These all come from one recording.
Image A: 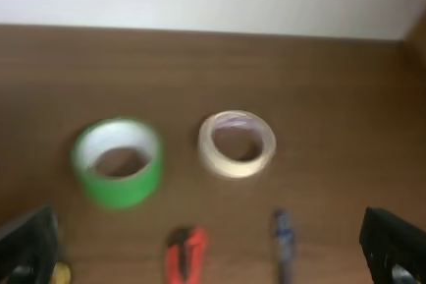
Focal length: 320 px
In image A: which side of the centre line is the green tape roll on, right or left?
Left.
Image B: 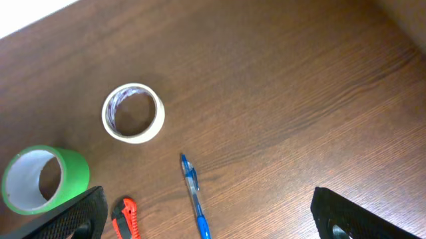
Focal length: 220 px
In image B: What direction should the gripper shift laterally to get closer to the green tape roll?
Left.
